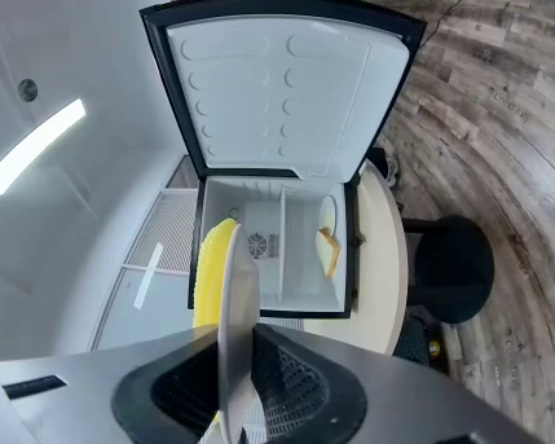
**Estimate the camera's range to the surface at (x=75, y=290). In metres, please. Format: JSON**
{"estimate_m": 1.21}

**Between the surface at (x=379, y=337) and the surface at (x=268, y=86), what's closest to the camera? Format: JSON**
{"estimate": "surface at (x=268, y=86)"}

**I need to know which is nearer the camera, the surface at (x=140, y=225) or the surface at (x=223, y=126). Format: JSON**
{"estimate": "surface at (x=223, y=126)"}

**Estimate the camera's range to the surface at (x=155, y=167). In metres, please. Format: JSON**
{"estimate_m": 2.40}

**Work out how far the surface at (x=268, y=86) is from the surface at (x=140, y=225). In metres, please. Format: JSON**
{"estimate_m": 2.05}

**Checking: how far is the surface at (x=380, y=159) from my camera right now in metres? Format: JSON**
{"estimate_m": 1.45}

